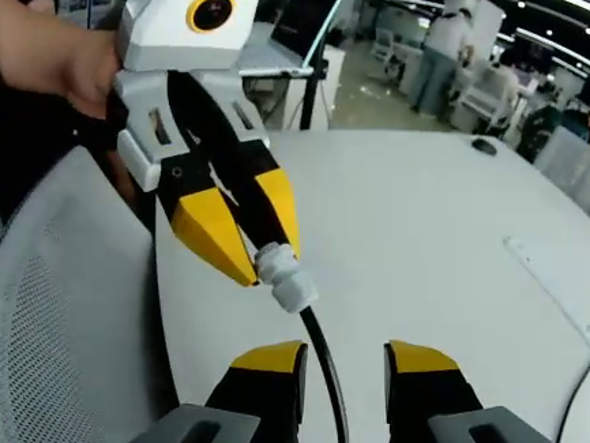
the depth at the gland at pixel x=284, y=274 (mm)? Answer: Looks like 118 millimeters.
